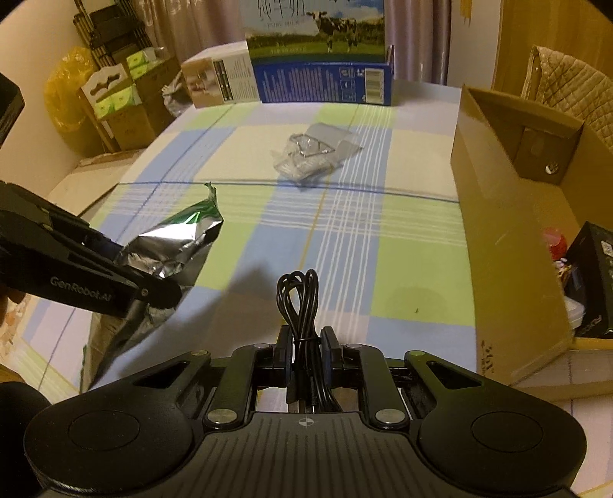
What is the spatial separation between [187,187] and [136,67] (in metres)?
1.295

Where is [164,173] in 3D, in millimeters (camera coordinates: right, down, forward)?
(-247, -162, 443)

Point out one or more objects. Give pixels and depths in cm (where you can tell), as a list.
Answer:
- blue milk carton box [322,50]: 42.5 cm
- small beige box [218,82]: 53.1 cm
- bundled black cable [300,299]

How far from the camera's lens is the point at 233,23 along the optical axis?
1.148 meters

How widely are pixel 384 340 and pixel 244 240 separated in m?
0.189

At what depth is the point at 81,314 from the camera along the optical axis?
28.6 cm

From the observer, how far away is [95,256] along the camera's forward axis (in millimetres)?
115

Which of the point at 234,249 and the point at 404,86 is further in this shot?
the point at 404,86

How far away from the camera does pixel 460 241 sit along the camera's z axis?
285 mm

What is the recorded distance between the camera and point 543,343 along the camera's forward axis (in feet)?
0.354

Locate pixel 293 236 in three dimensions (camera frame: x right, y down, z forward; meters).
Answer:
(-0.014, -0.033, 0.319)

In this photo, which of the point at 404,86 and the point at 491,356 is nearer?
the point at 491,356

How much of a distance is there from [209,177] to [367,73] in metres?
0.344

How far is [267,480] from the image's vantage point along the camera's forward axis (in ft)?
0.128

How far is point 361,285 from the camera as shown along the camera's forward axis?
0.270m

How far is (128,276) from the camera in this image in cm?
13.4

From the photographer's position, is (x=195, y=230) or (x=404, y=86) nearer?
(x=195, y=230)

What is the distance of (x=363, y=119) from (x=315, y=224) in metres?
0.271
